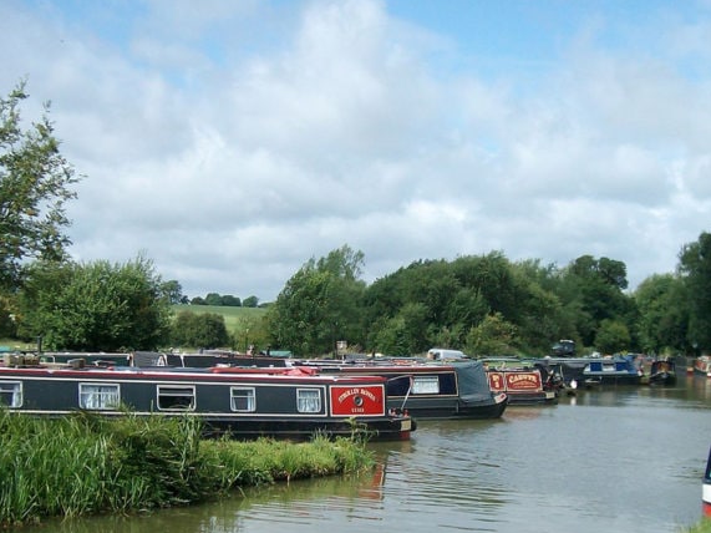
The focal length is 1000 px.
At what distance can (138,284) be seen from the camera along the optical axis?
33316 millimetres

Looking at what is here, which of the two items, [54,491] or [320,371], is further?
[320,371]

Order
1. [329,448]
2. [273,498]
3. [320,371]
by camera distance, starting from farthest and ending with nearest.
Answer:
[320,371]
[329,448]
[273,498]

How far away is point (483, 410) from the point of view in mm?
30572

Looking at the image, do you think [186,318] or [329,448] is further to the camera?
[186,318]

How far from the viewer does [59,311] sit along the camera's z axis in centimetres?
3239

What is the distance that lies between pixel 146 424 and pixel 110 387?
558 centimetres

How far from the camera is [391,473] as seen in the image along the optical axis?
17.9 m

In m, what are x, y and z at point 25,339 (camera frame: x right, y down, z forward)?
(-14.07, 3.11, 42.37)

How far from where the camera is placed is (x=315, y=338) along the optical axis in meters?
52.5

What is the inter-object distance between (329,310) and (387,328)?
9.80m

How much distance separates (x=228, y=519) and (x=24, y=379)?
7.06m

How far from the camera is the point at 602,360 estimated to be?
189 feet

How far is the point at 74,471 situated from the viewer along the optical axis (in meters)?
12.2

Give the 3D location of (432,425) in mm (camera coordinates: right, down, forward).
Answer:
(2174, 4481, 28229)

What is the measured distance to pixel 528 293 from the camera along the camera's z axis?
69890mm

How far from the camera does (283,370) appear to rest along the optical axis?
22.7 m

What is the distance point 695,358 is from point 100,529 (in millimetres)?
73467

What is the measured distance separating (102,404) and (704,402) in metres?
28.7

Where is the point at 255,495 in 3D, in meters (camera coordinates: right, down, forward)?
(-1.45, 3.32, 14.49)

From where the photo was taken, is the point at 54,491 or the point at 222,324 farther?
the point at 222,324

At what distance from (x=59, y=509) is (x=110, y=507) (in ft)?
2.17

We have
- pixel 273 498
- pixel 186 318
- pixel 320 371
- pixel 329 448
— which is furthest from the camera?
pixel 186 318
